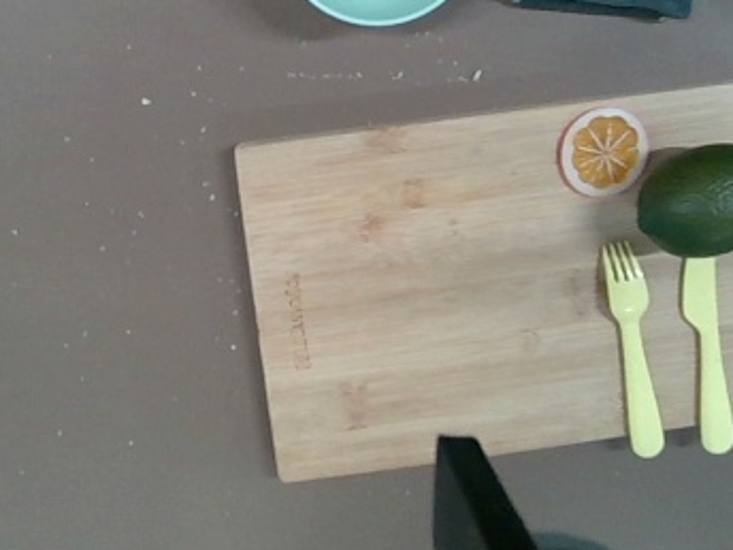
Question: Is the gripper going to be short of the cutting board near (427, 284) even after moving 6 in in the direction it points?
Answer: Yes

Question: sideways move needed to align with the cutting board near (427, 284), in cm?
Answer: right 12.7

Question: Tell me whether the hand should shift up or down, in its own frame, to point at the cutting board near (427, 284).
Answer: down

